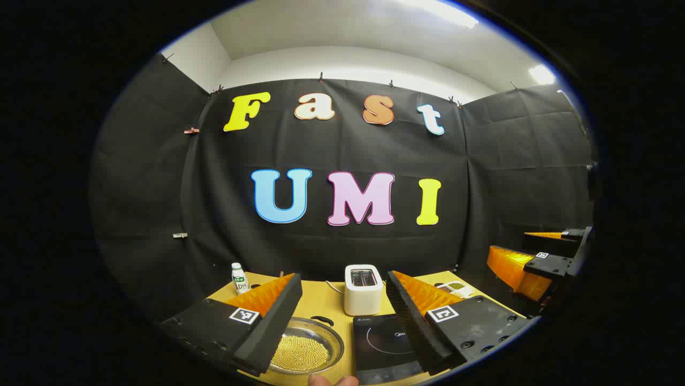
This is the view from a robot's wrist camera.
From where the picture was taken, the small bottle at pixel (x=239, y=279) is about 49 cm away.
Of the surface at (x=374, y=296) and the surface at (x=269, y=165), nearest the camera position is the surface at (x=374, y=296).
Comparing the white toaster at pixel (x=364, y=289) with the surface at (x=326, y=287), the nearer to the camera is the white toaster at pixel (x=364, y=289).
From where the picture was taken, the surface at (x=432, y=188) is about 93 cm away.
